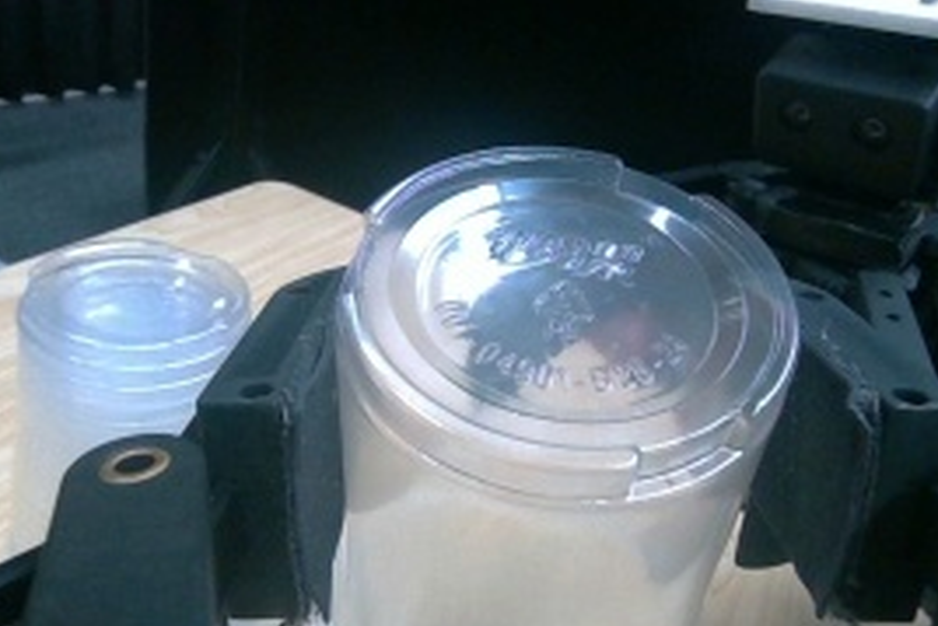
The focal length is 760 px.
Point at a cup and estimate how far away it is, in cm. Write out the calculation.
Location: (565, 306)
Edges: (346, 428), (758, 458)
Apparent size = √((758 - 346)² + (458 - 428)²) = 413 px
Real size ≈ 4.5 cm
Distance = focal length × real size / apparent size = 760 × 4.5 / 413 = 8.3 cm
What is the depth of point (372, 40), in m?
1.24
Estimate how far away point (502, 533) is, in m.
0.08
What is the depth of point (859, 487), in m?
0.08
